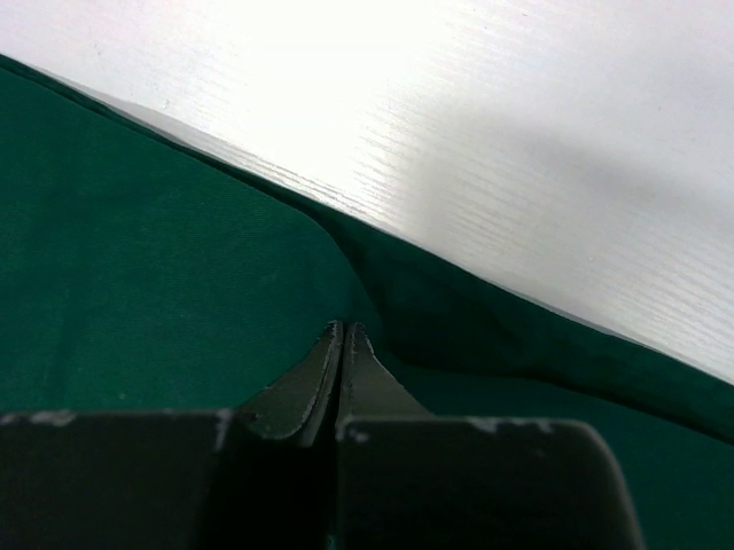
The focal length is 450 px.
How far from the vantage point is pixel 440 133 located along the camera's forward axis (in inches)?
6.73

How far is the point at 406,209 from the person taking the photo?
0.582 ft

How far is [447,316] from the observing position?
181 millimetres

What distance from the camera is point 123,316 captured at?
0.202 m

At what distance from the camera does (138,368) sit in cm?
20.6

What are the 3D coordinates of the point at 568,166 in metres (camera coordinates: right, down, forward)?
(0.076, -0.042, 0.167)

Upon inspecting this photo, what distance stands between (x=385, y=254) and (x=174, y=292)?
9.4 centimetres

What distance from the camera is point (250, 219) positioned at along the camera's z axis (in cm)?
18.6

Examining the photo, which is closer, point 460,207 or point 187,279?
point 460,207

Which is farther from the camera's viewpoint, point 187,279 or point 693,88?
point 187,279

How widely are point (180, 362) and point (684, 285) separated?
21.0 cm

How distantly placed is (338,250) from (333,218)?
13 mm

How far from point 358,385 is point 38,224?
7.35 inches

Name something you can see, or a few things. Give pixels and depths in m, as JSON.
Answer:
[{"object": "cloth", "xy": [138, 262], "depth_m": 0.196}]

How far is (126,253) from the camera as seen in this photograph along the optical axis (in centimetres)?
19.7

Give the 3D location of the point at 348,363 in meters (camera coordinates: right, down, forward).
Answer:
(-0.004, 0.019, 0.104)

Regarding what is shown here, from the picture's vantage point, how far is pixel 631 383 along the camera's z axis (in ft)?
0.575
